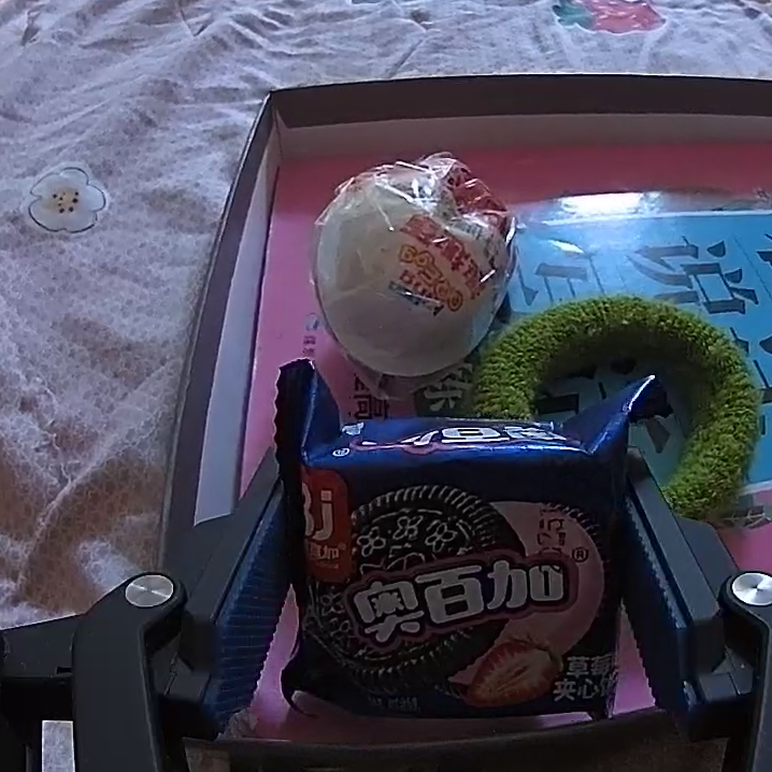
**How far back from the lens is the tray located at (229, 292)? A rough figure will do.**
18cm

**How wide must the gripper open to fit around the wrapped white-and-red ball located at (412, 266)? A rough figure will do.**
5cm

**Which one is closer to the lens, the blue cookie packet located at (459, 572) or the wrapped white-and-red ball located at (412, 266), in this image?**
the blue cookie packet

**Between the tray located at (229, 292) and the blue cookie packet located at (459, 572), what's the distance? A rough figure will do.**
12cm

